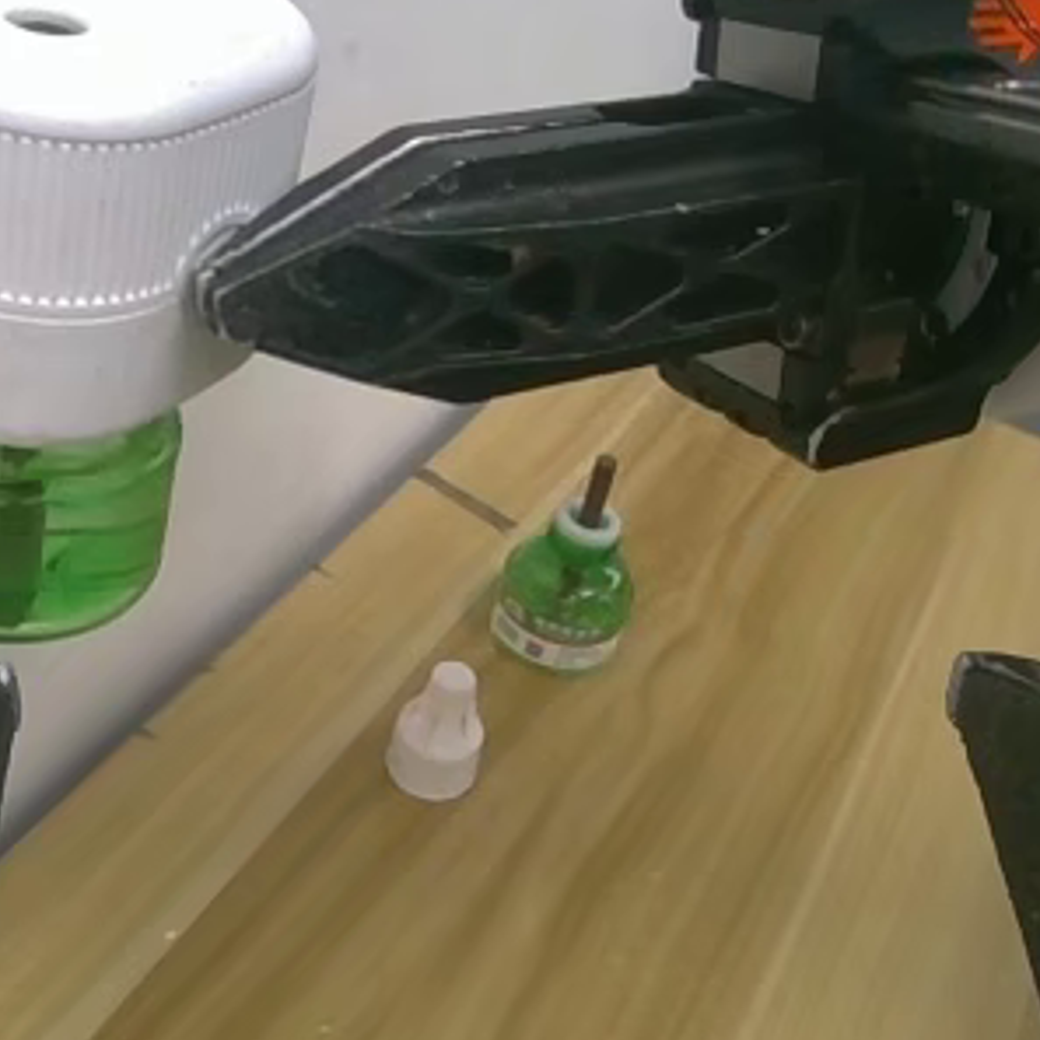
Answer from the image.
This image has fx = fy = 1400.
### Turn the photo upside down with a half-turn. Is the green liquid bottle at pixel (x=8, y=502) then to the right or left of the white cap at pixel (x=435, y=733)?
right

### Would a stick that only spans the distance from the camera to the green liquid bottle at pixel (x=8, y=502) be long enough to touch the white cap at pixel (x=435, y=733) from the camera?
no

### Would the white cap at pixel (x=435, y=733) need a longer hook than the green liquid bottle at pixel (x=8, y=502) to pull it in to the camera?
yes

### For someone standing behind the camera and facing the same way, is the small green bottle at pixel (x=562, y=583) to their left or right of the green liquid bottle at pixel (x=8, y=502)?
right

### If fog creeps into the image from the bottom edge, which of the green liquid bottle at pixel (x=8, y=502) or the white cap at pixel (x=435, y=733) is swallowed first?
the white cap

